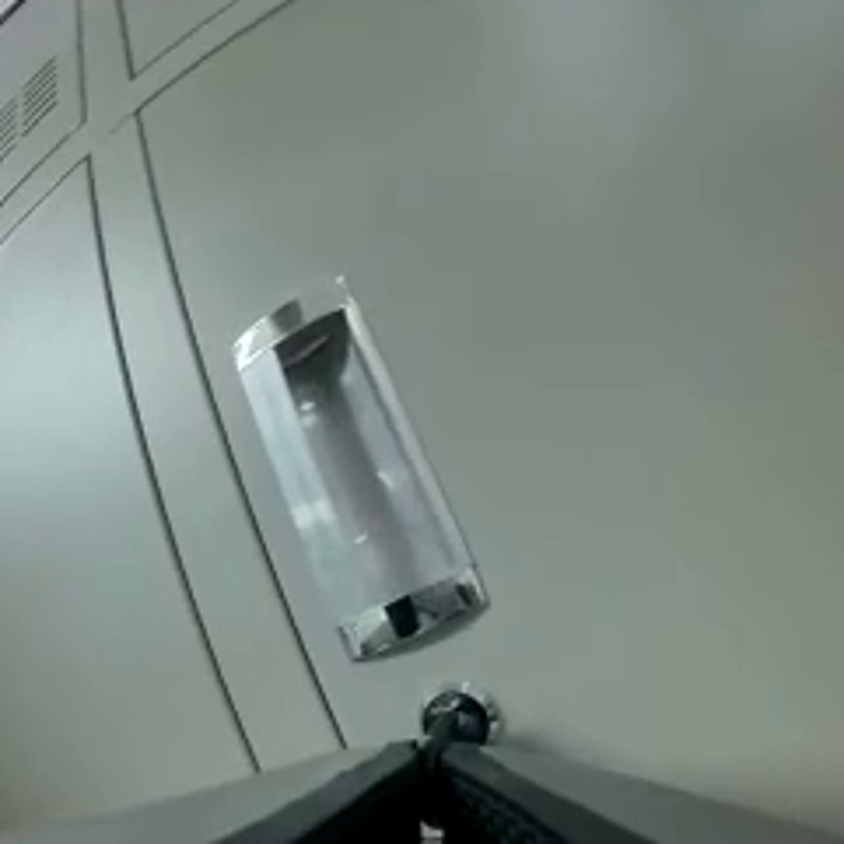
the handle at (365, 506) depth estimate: 0.149 metres.
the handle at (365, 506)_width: 0.044 metres.
